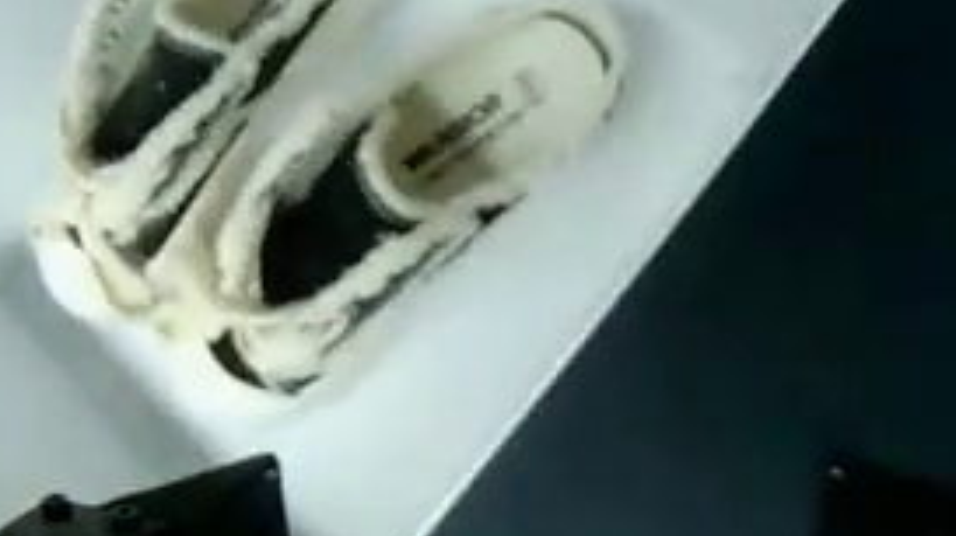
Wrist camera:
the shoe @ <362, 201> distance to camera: 27cm
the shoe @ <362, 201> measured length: 19cm
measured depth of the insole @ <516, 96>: 32cm
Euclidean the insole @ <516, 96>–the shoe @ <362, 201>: 8cm
